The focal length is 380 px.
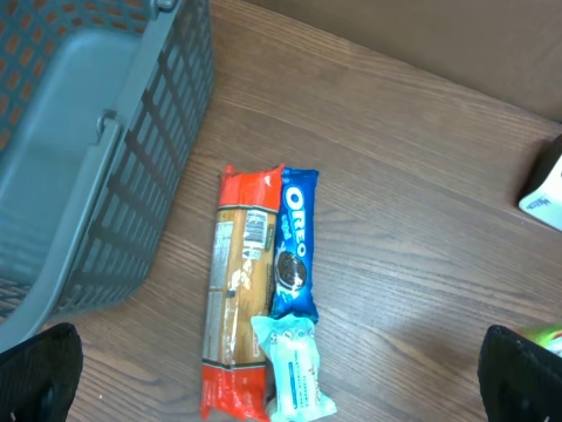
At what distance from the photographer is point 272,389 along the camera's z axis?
437mm

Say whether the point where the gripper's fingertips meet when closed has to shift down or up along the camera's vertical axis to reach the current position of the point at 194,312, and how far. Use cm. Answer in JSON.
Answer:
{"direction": "down", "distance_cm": 9.2}

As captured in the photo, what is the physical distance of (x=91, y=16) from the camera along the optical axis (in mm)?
530

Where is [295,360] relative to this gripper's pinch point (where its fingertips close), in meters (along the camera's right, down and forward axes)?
(0.018, 0.129, 0.321)

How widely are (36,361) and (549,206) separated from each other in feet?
1.828

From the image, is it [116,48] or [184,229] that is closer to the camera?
[184,229]

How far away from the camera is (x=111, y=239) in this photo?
308 millimetres

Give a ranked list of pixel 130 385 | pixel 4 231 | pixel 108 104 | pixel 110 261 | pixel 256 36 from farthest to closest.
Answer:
pixel 256 36 → pixel 108 104 → pixel 4 231 → pixel 130 385 → pixel 110 261

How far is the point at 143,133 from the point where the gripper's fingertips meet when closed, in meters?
0.248

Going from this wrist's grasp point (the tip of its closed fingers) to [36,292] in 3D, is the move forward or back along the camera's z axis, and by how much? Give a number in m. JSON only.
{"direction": "forward", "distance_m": 0.115}

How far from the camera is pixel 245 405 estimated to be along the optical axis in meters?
0.401

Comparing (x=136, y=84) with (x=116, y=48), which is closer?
(x=136, y=84)

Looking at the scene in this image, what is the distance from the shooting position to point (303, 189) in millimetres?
481

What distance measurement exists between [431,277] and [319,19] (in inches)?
15.89

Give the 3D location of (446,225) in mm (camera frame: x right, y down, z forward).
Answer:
(220, 19, 507)

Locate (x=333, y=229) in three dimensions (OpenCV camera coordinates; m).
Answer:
(0.068, 0.024, 0.503)

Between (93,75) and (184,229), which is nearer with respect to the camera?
(184,229)

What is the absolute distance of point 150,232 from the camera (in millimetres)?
414

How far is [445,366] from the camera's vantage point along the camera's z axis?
1.514 feet

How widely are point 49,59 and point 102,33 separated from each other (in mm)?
83

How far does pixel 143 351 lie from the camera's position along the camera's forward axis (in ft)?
1.509

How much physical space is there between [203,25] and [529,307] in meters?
0.508

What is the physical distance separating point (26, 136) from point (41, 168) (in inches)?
2.03

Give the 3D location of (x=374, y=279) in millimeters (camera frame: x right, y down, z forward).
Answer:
(119, 87, 487)

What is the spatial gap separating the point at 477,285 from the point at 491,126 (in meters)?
0.230

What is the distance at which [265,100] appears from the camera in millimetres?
551

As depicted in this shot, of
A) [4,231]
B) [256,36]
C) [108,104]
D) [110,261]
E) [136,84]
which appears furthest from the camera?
[256,36]
